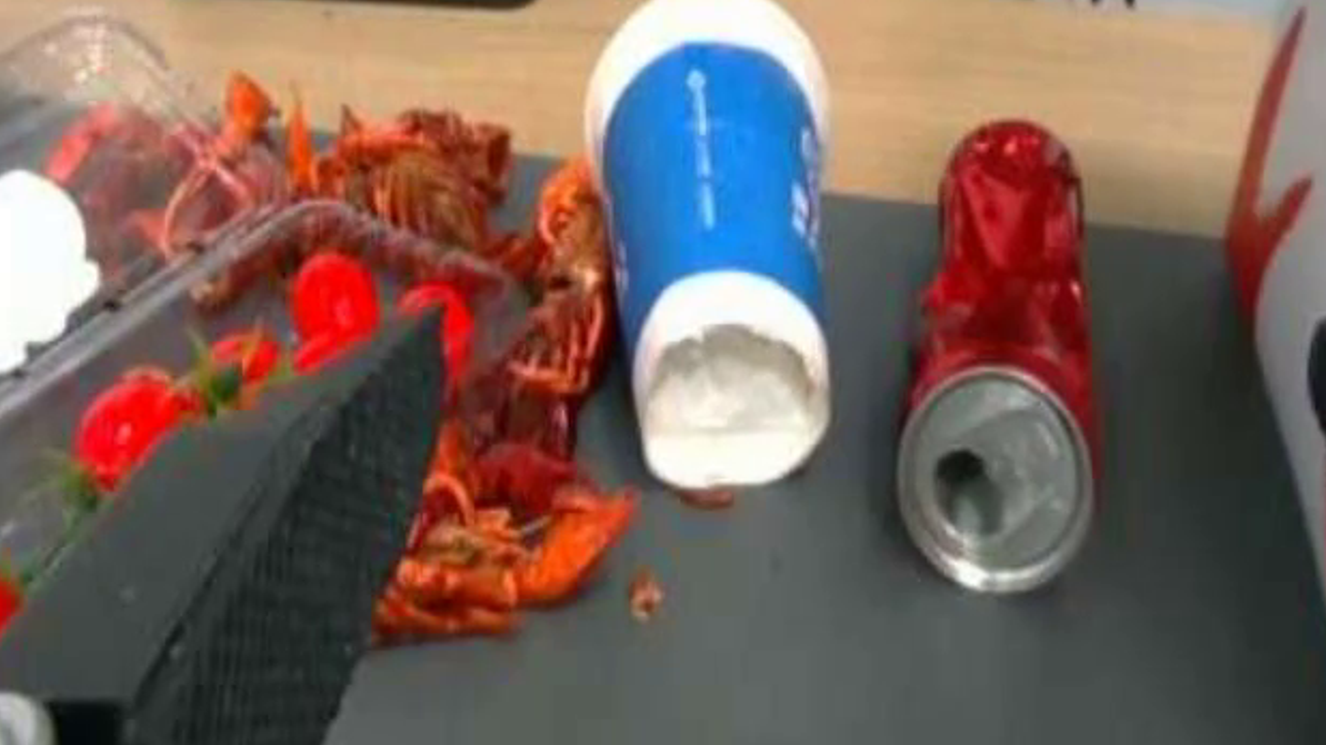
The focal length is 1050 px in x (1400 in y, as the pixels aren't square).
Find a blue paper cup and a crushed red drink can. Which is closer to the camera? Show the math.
Blue paper cup: pixel (709, 89), depth ≈ 34.4 cm
Crushed red drink can: pixel (1000, 415), depth ≈ 28.5 cm
Depths: 28.5 < 34.4
Closer: crushed red drink can
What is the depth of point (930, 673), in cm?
27.7
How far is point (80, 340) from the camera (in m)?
0.32
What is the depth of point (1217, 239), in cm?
44.4
